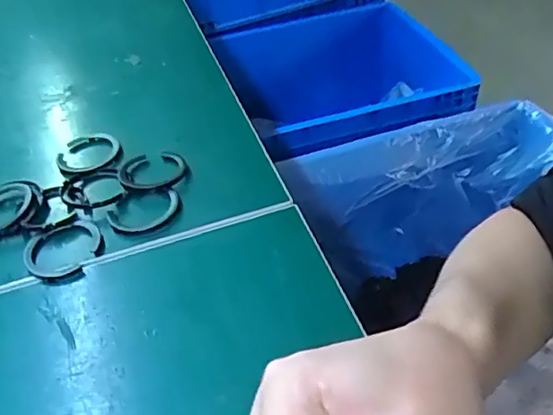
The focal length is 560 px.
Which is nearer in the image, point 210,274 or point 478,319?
point 478,319

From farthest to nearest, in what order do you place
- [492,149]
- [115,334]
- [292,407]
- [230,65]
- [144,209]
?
1. [230,65]
2. [492,149]
3. [144,209]
4. [115,334]
5. [292,407]

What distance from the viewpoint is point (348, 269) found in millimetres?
1070

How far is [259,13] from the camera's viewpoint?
4.051 ft

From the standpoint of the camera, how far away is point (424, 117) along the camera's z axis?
101.2cm

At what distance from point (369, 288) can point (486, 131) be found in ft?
1.104

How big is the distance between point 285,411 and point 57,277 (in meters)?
0.218

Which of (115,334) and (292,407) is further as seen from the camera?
(115,334)

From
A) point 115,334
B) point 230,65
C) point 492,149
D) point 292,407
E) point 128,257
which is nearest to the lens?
point 292,407

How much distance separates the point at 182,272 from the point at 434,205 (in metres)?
0.652

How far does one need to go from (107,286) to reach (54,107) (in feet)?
0.770

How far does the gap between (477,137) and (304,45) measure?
0.497 metres

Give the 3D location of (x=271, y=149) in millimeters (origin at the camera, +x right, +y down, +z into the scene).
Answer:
(-8, -95, 924)

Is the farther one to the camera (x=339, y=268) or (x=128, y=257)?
(x=339, y=268)

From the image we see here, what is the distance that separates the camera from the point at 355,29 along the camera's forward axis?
1.347 m

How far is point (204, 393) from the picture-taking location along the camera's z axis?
0.294m

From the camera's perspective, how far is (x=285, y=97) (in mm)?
1312

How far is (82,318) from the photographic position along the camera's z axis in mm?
334

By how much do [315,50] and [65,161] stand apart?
3.054 ft

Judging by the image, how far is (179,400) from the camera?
0.293m

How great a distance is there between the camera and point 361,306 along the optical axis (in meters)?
0.994

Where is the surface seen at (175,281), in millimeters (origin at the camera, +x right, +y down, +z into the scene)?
(-63, 46, 350)

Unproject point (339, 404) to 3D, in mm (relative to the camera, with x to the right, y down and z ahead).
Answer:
(22, 69, 197)
